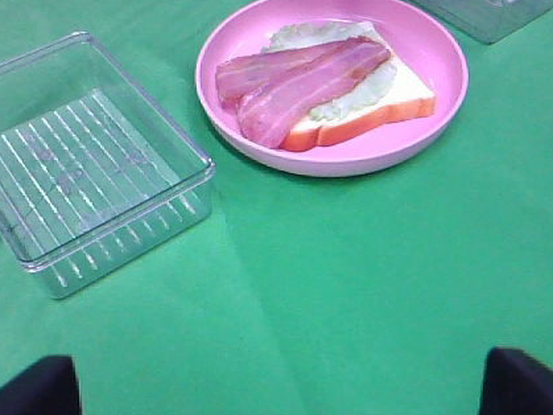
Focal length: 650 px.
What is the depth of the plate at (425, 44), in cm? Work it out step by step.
Real size ≈ 20.8 cm
Edge pixels: (195, 81), (467, 81)
Size in the image = 467 − 195 = 272 px
Distance from the camera = focal length × real size ÷ size in the image = 650 × 20.8 ÷ 272 = 49.7 cm
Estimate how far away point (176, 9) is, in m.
0.619
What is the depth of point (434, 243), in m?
0.441
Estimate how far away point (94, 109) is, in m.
0.535
